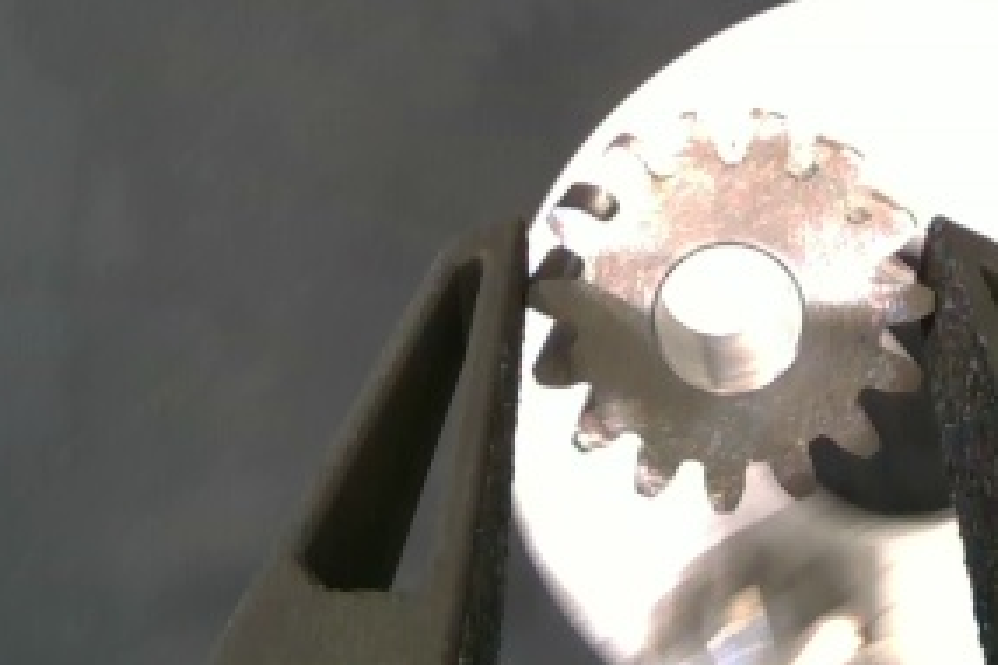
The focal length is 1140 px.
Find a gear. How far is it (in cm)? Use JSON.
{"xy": [726, 327], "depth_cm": 11.7}
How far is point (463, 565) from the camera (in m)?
0.078
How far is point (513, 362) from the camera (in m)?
0.103
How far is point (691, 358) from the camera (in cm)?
11.8
